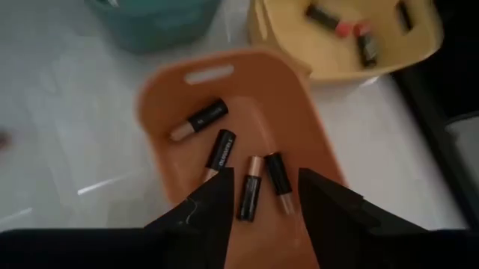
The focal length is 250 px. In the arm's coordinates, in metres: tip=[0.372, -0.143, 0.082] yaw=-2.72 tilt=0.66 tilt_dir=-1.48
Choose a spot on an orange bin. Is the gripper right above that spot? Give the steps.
Orange bin: at (233, 128)
Going straight down, the gripper lands at: (228, 186)
Gap right in the picture: about 0.003 m
Gap up in the picture: about 0.045 m
Picture right, in the arm's axes = (cos(yaw), sin(yaw)) = (cos(-2.72), sin(-2.72)) = (-0.912, -0.409)
Picture up, in the arm's axes = (-sin(yaw), cos(yaw)) = (0.409, -0.912)
Move = gap right * picture right + gap up * picture up = 0.003 * (-0.912, -0.409) + 0.045 * (0.409, -0.912) = (0.016, -0.042) m
Goal = tip + move = (0.372, -0.143) + (0.016, -0.042) = (0.388, -0.185) m
Length of the move = sqrt(0.016^2 + (-0.042)^2) = 0.045 m
Lined up (within 0.02 m)? 0.045 >= 0.02, so no
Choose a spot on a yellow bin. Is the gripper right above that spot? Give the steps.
Yellow bin: at (352, 45)
Going straight down, the gripper lands at: (228, 186)
Gap right in the picture: about 0.126 m
Gap up in the picture: about 0.144 m
Picture right, in the arm's axes = (cos(yaw), sin(yaw)) = (cos(-2.72), sin(-2.72)) = (-0.912, -0.409)
Picture up, in the arm's axes = (-sin(yaw), cos(yaw)) = (0.409, -0.912)
Move = gap right * picture right + gap up * picture up = 0.126 * (-0.912, -0.409) + 0.144 * (0.409, -0.912) = (-0.056, -0.183) m
Goal = tip + move = (0.372, -0.143) + (-0.056, -0.183) = (0.316, -0.326) m
Length of the move = sqrt((-0.056)^2 + (-0.183)^2) = 0.191 m
Lined up (within 0.02 m)? 0.191 >= 0.02, so no
